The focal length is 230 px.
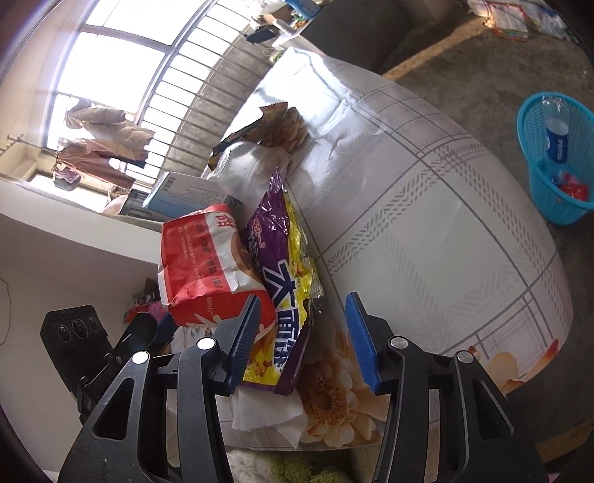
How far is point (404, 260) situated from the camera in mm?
122

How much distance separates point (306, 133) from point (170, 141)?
95.99 inches

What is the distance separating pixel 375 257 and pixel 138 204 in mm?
1948

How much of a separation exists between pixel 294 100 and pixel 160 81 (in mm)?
2230

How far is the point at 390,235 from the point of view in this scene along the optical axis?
5.24 inches

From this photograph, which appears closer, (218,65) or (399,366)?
(399,366)

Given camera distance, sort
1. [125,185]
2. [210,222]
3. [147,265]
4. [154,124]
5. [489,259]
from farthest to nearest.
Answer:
[154,124], [125,185], [147,265], [210,222], [489,259]

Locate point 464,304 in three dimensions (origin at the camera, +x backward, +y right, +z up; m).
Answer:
(-0.090, 0.079, -0.029)

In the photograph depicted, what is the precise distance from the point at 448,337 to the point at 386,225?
0.08 meters

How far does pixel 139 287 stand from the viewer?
48.70 inches

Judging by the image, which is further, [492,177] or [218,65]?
[218,65]

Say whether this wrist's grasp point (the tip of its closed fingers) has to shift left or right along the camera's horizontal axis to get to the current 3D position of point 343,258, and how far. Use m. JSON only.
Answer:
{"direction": "right", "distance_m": 0.025}

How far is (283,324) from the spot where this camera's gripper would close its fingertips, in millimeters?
37

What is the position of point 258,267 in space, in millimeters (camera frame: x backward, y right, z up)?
(-198, -41, -19)

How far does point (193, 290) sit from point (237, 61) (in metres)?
2.33

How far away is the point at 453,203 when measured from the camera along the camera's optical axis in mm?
106

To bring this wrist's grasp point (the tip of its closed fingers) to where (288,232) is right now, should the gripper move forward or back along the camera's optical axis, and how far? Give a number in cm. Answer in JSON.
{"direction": "forward", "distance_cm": 4.1}

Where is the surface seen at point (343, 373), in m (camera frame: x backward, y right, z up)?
(-0.129, 0.025, -0.083)

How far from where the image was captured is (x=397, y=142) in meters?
0.14

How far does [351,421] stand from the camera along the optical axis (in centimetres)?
11.5

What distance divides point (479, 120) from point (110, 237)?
1869 millimetres

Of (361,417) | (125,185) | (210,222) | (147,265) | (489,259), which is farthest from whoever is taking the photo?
(125,185)

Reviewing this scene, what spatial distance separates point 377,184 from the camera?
14.8cm

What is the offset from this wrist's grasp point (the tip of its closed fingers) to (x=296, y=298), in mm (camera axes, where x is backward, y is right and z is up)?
(-24, -7, 0)

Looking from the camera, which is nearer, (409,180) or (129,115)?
(409,180)

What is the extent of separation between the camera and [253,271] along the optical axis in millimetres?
187

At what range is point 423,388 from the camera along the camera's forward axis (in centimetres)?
5.3
